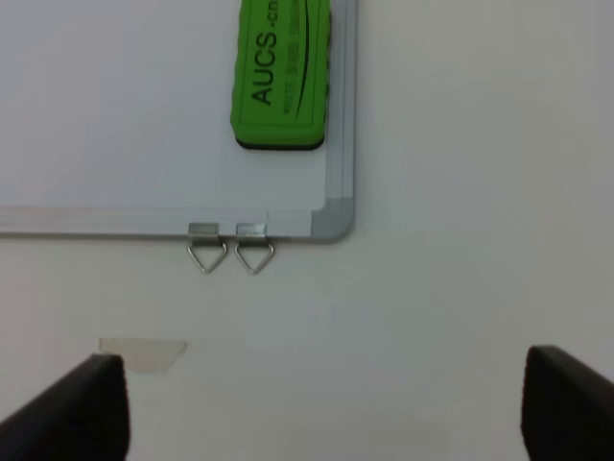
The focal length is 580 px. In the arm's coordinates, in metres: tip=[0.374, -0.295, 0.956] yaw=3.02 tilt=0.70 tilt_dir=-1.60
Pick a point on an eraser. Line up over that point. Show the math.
Eraser: at (280, 72)
Going straight down, the gripper lands at: (329, 400)
Offset right in the image ≈ -0.028 m
Offset up in the image ≈ 0.200 m
Image right, in the arm's axes = (cos(yaw), sin(yaw)) = (cos(3.02), sin(3.02)) = (-0.993, 0.121)
Image up, in the arm's axes = (-sin(yaw), cos(yaw)) = (-0.121, -0.993)
Move = offset right × image right + offset up × image up = -0.028 × (-0.993, 0.121) + 0.200 × (-0.121, -0.993) = (0.004, -0.202) m
New position = tip + move = (0.374, -0.295) + (0.004, -0.202) = (0.378, -0.497) m
Length of the move = √(0.004² + (-0.202)²) = 0.202 m
Lined up before moving (within 0.02 m)? 0.202 ≥ 0.02, so no
